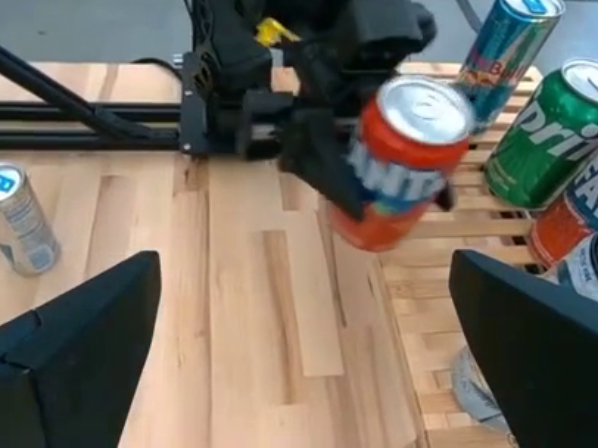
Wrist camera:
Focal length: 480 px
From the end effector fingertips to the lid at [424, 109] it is 193 mm.
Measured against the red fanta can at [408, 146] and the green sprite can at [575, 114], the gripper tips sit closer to the red fanta can.
